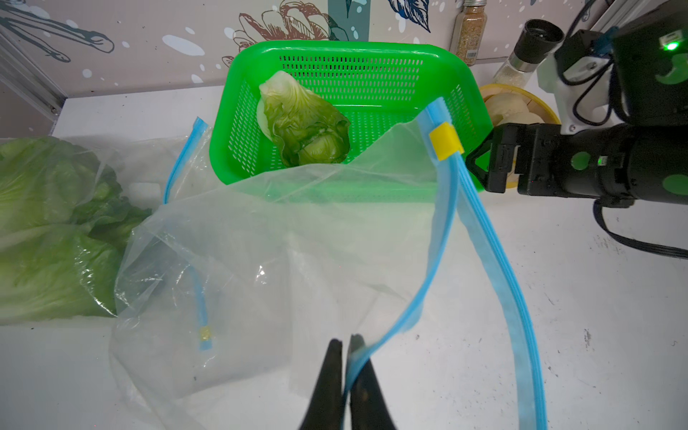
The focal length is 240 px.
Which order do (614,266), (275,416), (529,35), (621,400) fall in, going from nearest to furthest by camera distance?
(275,416) < (621,400) < (614,266) < (529,35)

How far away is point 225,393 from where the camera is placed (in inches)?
10.74

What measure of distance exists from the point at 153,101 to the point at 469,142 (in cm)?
56.1

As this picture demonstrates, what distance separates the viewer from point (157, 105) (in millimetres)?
450

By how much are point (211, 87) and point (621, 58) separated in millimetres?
562

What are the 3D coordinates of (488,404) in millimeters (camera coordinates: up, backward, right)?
(-213, -282, 171)

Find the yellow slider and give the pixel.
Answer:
(445, 141)

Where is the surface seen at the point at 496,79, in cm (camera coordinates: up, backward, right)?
(23.8, -47.1, 30.0)

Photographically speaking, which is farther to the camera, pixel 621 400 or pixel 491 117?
pixel 491 117

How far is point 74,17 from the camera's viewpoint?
0.39 meters

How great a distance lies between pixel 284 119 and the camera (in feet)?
1.07

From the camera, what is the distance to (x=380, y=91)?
448mm

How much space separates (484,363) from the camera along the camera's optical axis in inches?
11.81

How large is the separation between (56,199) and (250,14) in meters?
0.40

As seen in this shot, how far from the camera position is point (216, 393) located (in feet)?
0.89

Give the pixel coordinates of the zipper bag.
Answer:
(335, 231)

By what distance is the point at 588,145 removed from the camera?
207 mm

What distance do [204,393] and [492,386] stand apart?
1.107ft

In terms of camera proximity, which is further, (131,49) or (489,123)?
(131,49)
